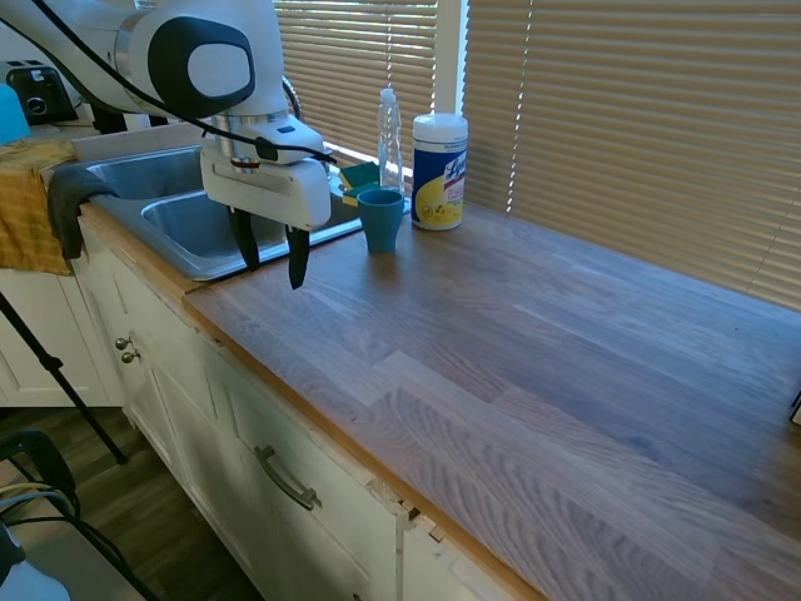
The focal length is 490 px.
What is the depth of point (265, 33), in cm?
50.2
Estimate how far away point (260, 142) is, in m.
0.528
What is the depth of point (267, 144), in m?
0.526
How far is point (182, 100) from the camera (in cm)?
44.3
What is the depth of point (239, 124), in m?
0.531
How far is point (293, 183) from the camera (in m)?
0.542
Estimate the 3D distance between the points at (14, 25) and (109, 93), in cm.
8.2
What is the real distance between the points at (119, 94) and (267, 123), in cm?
14.0
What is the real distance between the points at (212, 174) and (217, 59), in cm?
20.7
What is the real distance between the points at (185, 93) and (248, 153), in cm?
10.8
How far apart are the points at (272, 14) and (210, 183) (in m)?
0.228
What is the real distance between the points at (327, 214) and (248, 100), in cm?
14.5
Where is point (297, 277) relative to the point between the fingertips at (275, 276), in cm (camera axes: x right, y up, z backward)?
3.7, -0.3, 3.7
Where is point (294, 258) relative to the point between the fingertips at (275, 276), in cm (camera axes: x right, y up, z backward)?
3.9, 1.9, 6.0
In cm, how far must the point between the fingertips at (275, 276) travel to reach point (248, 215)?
8.8
